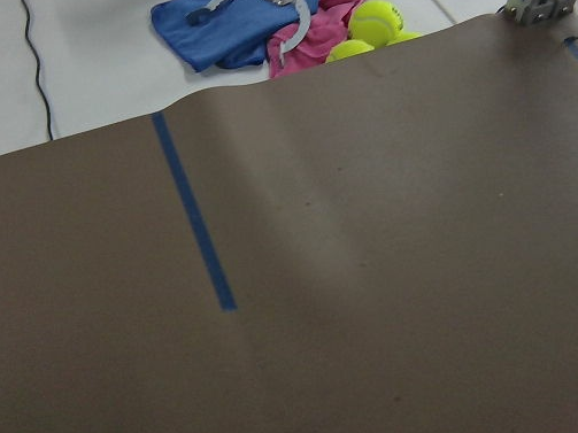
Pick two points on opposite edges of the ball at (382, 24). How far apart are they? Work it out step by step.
Physical span ≈ 6.1 cm
Edges: (353, 14), (400, 31)
Span in the image = √((400 - 353)² + (31 - 14)²) = 50 px
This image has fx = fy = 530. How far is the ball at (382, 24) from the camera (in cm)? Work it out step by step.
Distance = focal length · physical span / span in the image = 530 · 6.1 / 50 = 64.7 cm
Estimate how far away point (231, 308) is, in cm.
37.0
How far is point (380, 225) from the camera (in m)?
0.412
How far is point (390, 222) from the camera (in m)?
0.413
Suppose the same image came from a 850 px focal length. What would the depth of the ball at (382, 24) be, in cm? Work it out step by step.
Distance = focal length · physical span / span in the image = 850 · 6.1 / 50 = 103.7 cm
